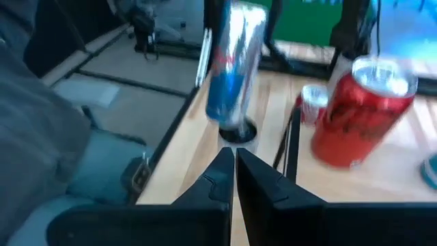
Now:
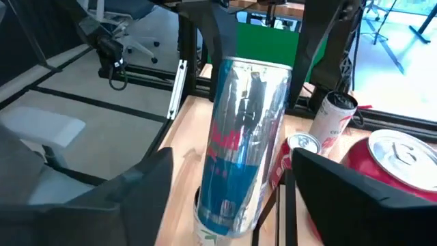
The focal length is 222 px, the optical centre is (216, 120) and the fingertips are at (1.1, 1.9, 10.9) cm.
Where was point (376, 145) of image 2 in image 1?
[359, 70]
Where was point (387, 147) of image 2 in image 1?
[368, 71]
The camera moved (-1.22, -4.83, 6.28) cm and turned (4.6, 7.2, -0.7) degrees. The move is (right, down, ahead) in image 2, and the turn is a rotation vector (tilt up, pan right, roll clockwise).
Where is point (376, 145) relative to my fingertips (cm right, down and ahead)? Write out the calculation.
Same point in image 1: (359, 70)
Lens distortion: small
Corrected for the turn = (359, 70) rotated by (-4.6, -7.2, 0.7) degrees = (321, 93)
Shift in x = 321 - 376 = -55 px
Pixels from centre = 321 - 216 = 105 px
Depth = (focal length · move right - pixels from centre · move ahead) / shift = (222 · (-1.22) - 105 · 6.28) / (-55) = (-270.84 - 659.4) / (-55) = -930.24 / (-55) = 16.9 cm
Right of the camera ≈ 12.4 cm
Down from the camera ≈ 1.9 cm
Offset = (right, down, depth) - fingertips = (12.4, 1.9, 16.9) - (1.1, 1.9, 10.9) = (11.3, 0.0, 6.0) cm
If I closed now, would that point be between the fingertips? no
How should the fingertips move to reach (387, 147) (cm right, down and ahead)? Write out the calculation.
Same point in image 1: (368, 71)
Lens distortion: small
Corrected for the turn = (368, 71) rotated by (-4.6, -7.2, 0.7) degrees = (329, 94)
Shift in x = 329 - 387 = -58 px
Pixels from centre = 329 - 216 = 113 px
Depth = (focal length · move right - pixels from centre · move ahead) / shift = (222 · (-1.22) - 113 · 6.28) / (-58) = (-270.84 - 709.64) / (-58) = -980.48 / (-58) = 16.9 cm
Right of the camera ≈ 13.2 cm
Down from the camera ≈ 2.1 cm
Offset = (right, down, depth) - fingertips = (13.2, 2.1, 16.9) - (1.1, 1.9, 10.9) = (12.1, 0.2, 6.0) cm
If I closed now, would that point be between the fingertips? no
